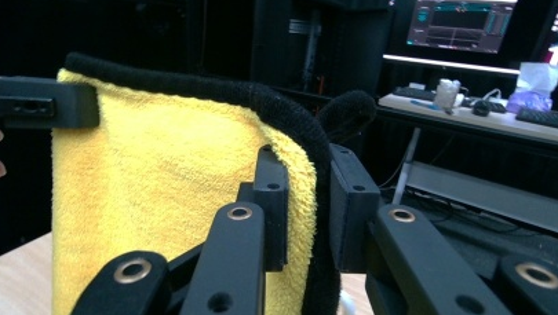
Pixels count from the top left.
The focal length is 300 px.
is the point at (x=134, y=242) closer than 3.8 inches to the camera
Options: Yes | No
No
depth check: the point at (x=170, y=88) vs the point at (x=309, y=32), which is farther
Options: the point at (x=309, y=32) | the point at (x=170, y=88)
the point at (x=309, y=32)
How far apart, point to point, are the point at (x=420, y=85) and the point at (x=170, y=88)?
Options: 62.5 inches | 42.2 inches | 28.5 inches
62.5 inches
Please compute the straight-line distance between the point at (x=309, y=32) and the point at (x=134, y=242).
Options: 151.3 inches | 75.8 inches
75.8 inches
Estimate how far from the lens the point at (x=190, y=109) is.
Options: 8.0 inches | 5.2 inches
5.2 inches
How far does the camera sit from the point at (x=142, y=237)?
Options: 2.3 inches | 3.7 inches | 1.4 inches | 5.9 inches
5.9 inches
